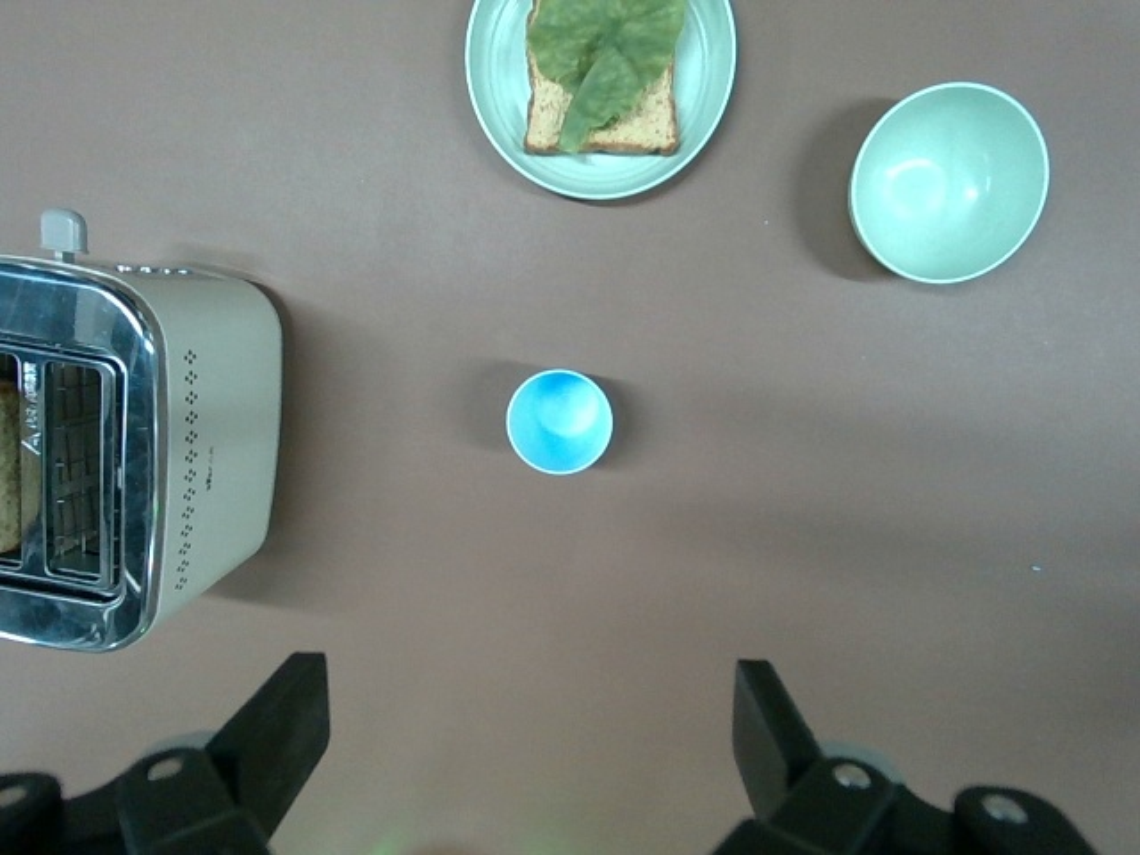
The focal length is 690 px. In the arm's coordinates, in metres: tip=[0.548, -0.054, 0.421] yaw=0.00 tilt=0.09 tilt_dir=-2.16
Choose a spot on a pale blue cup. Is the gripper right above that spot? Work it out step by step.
Pale blue cup: at (560, 414)
Where the gripper would land: (588, 428)
Offset right in the image: about -0.024 m
Offset up in the image: about 0.011 m
Image right, in the arm's axes = (cos(yaw), sin(yaw)) = (cos(0.00), sin(0.00)) = (1.000, 0.000)
Image up, in the arm's axes = (-sin(yaw), cos(yaw)) = (0.000, 1.000)
Move = offset right * image right + offset up * image up = -0.024 * (1.000, 0.000) + 0.011 * (0.000, 1.000) = (-0.024, 0.011) m
New position = tip + move = (0.548, -0.054) + (-0.024, 0.011) = (0.524, -0.043) m
Length of the move = sqrt((-0.024)^2 + 0.011^2) = 0.026 m
Lined up (within 0.02 m)? 0.026 >= 0.02, so no
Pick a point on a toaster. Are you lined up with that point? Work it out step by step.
Toaster: at (139, 369)
Where the gripper would land: (588, 428)
Offset right in the image: about -0.261 m
Offset up in the image: about 0.065 m
Image right, in the arm's axes = (cos(yaw), sin(yaw)) = (cos(0.00), sin(0.00)) = (1.000, 0.000)
Image up, in the arm's axes = (-sin(yaw), cos(yaw)) = (0.000, 1.000)
Move = offset right * image right + offset up * image up = -0.261 * (1.000, 0.000) + 0.065 * (0.000, 1.000) = (-0.261, 0.065) m
New position = tip + move = (0.548, -0.054) + (-0.261, 0.065) = (0.287, 0.011) m
Length of the move = sqrt((-0.261)^2 + 0.065^2) = 0.269 m
Lined up (within 0.02 m)? 0.269 >= 0.02, so no
